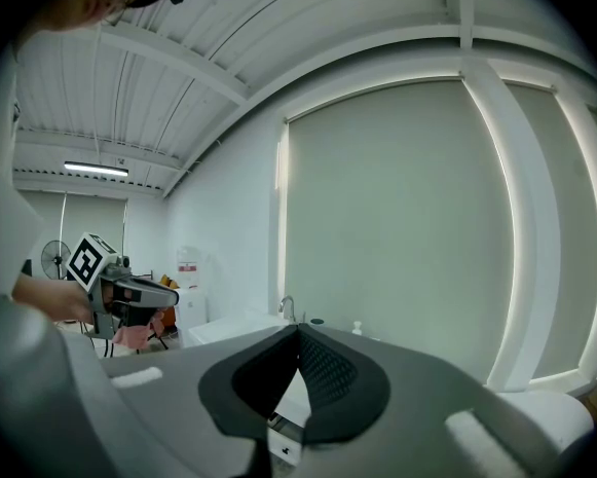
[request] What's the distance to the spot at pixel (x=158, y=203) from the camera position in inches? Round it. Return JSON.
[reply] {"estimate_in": 131}
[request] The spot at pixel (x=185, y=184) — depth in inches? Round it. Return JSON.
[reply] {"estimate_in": 97}
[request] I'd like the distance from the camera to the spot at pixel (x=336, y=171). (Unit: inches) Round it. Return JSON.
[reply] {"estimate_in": 40}
